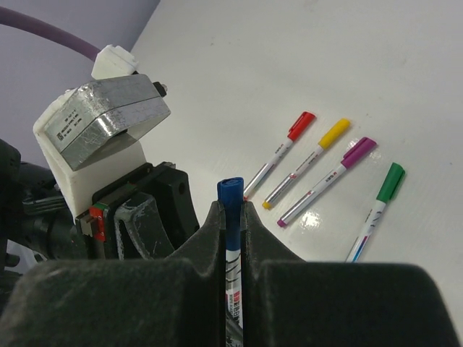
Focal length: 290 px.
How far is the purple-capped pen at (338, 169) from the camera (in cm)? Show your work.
Actual span ≈ 13.9 cm
Edge pixels: (279, 226), (371, 139)
Span in pixels = √((371 - 279)² + (226 - 139)²) = 127 px
Depth = focal length · actual span / span in pixels = 290 · 13.9 / 127 = 31.7 cm
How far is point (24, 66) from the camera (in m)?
0.546
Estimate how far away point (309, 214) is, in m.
0.325
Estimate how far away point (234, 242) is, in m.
0.118
